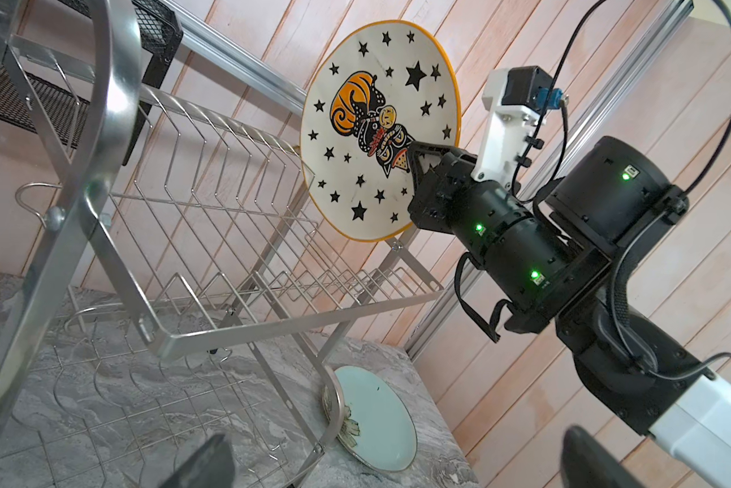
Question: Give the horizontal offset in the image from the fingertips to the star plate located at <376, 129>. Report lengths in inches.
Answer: 0.9in left to line up with the star plate located at <376, 129>.

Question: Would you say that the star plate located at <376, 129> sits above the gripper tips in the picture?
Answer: Yes.

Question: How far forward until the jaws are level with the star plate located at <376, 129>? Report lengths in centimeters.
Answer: Roughly 34.2cm ahead of the tips.

